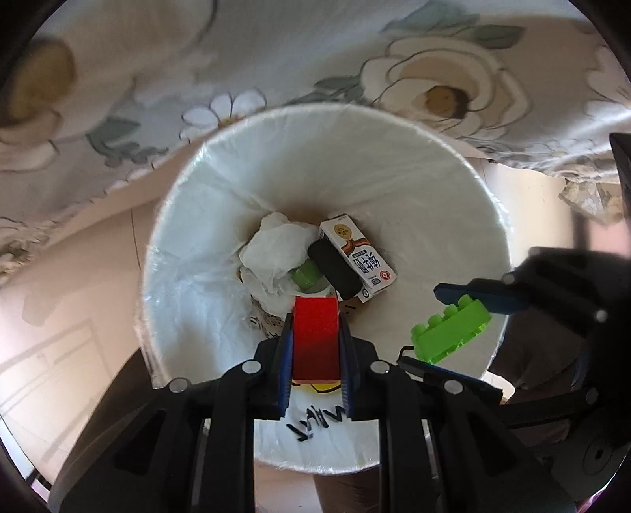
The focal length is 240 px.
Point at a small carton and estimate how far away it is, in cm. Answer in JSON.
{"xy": [340, 230], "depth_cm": 33.0}
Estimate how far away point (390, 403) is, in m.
0.062
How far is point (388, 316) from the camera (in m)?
0.294
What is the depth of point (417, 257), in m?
0.260
